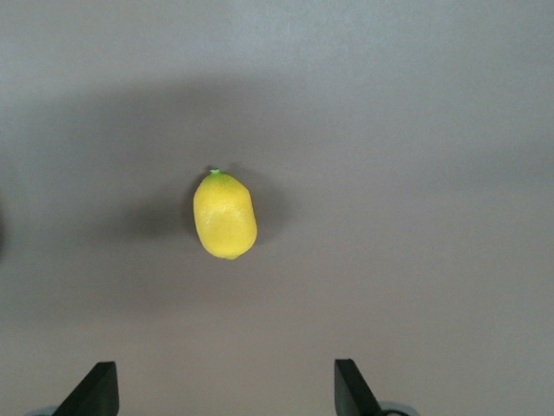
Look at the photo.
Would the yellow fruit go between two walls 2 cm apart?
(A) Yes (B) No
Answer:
B
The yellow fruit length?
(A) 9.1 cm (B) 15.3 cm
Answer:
A
